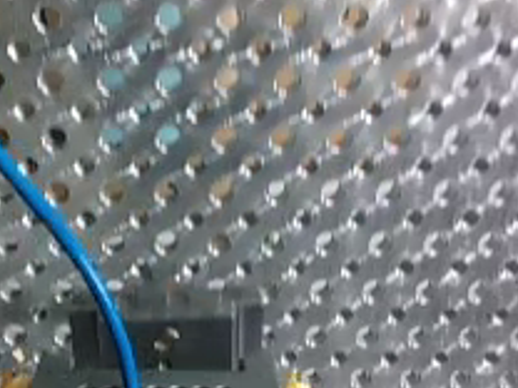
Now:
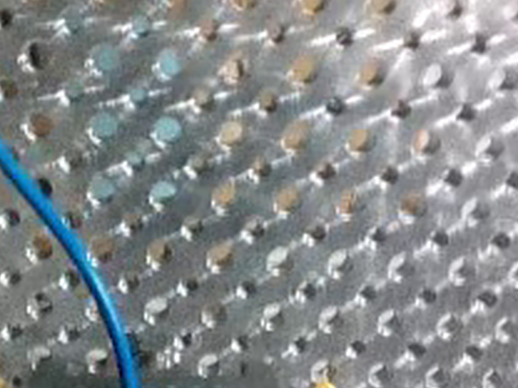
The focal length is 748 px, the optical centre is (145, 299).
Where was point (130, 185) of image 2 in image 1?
[138, 130]
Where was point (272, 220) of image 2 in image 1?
[268, 156]
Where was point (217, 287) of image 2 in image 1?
[221, 219]
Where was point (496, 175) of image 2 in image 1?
[471, 106]
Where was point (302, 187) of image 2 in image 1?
[294, 125]
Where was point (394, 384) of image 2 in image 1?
[382, 301]
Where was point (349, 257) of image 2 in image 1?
[339, 187]
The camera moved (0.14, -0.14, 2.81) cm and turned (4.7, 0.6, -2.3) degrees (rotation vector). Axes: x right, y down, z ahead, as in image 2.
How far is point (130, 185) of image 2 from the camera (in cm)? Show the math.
Match in image 1: (138, 130)
Lens distortion: small
With the camera's turn undone = (138, 130) rotated by (-4.7, -0.6, 2.3) degrees = (136, 193)
Shift in y = 193 - 185 = 8 px, too small to triangulate
Depth by eye ≈ 23.9 cm
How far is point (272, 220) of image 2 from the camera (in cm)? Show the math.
Match in image 1: (268, 156)
Lens distortion: small
With the camera's turn undone = (268, 156) rotated by (-4.7, -0.6, 2.3) degrees = (263, 224)
Shift in x = 263 - 272 = -9 px, too small to triangulate
Depth by eye ≈ 24.4 cm
